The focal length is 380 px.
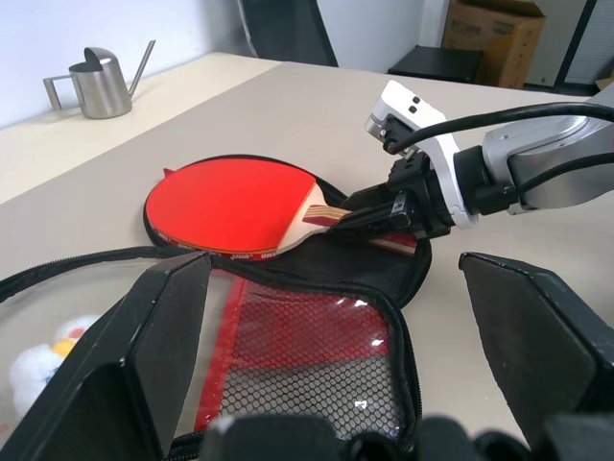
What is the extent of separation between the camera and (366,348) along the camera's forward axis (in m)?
0.244

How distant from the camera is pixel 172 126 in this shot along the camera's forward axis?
1.789 feet

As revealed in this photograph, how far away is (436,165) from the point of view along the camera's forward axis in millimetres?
248

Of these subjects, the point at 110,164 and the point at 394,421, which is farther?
the point at 110,164

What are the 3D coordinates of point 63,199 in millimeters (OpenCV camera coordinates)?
(-253, -36, 395)

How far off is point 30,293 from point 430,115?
31.9cm

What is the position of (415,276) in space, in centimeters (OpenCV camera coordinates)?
(8.3, 3.2, 29.1)

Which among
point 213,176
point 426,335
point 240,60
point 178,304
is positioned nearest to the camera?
point 178,304

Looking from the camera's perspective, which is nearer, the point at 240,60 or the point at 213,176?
the point at 213,176

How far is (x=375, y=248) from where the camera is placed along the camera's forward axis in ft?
1.045

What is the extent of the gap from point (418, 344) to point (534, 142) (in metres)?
0.144

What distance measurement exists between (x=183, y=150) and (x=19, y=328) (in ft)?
0.929

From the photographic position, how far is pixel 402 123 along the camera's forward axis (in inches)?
9.74

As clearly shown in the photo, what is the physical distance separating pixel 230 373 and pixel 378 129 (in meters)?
0.179

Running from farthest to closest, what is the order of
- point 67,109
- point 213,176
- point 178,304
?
point 67,109
point 213,176
point 178,304

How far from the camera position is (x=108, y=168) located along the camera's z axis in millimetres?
447

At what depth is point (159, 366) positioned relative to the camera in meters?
0.068

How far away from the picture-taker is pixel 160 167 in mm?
447

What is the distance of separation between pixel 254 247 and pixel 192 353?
0.735ft

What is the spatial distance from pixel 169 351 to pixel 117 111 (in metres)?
0.607

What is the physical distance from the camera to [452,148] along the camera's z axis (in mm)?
253

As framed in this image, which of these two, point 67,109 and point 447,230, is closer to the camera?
point 447,230

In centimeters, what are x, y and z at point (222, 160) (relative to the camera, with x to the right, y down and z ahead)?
(-9.5, -8.2, 43.1)
